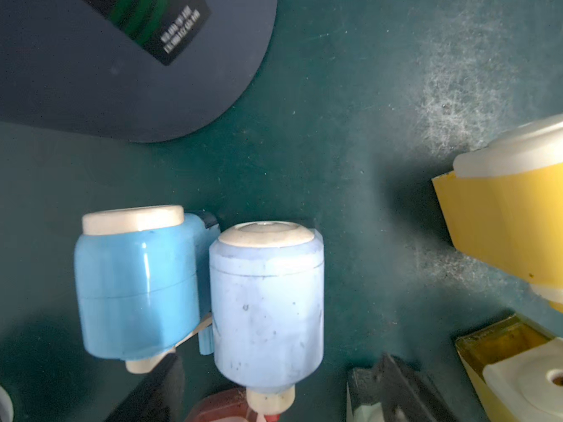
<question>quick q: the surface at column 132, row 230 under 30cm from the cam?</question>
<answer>Yep.</answer>
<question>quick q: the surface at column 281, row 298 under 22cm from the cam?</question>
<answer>Yep.</answer>
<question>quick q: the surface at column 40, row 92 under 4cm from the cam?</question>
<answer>Nope.</answer>
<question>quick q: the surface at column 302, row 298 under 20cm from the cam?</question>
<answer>Yep.</answer>
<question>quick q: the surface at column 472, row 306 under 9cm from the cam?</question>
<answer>Nope.</answer>
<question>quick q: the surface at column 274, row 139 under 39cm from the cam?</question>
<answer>Yep.</answer>
